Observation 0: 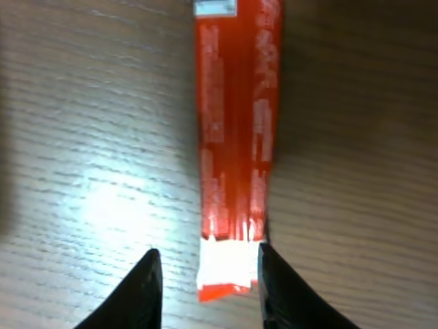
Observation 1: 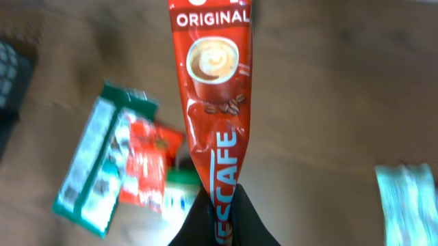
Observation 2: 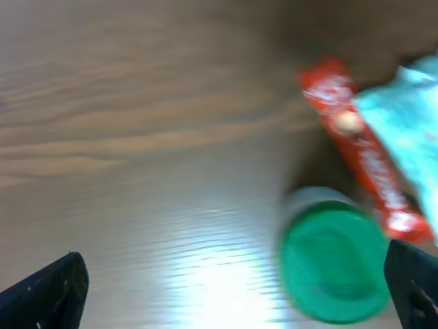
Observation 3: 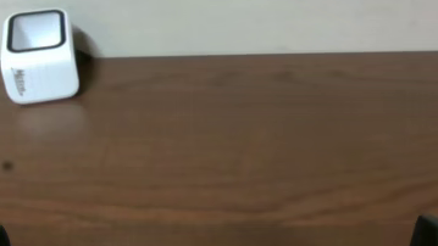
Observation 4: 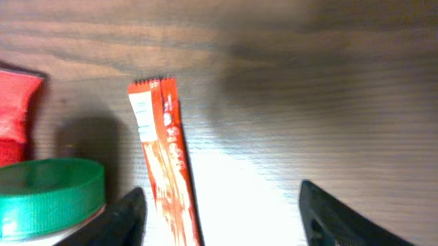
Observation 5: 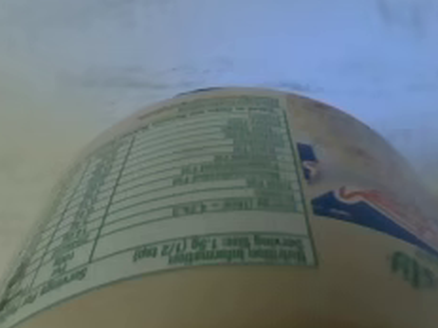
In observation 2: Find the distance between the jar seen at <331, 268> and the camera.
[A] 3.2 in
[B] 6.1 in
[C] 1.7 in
B
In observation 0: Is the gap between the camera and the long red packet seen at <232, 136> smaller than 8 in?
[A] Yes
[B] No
A
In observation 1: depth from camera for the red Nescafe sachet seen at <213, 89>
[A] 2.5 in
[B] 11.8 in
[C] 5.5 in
A
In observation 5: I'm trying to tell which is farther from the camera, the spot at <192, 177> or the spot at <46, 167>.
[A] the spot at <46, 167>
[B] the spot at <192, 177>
A
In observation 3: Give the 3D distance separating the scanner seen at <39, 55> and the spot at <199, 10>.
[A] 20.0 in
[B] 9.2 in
B
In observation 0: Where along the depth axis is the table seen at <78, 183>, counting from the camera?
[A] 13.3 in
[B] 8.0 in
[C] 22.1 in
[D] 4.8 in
D
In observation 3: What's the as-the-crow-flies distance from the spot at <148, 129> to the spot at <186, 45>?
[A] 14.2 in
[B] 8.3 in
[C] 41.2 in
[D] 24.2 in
B
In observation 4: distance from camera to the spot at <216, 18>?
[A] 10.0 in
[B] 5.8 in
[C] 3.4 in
B
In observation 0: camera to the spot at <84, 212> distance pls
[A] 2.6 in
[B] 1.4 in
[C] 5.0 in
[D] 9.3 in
C
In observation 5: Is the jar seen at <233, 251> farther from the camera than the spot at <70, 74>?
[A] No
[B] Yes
A
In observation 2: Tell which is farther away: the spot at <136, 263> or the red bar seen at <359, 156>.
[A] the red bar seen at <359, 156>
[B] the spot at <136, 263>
B
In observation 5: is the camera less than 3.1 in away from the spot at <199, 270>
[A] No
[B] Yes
B
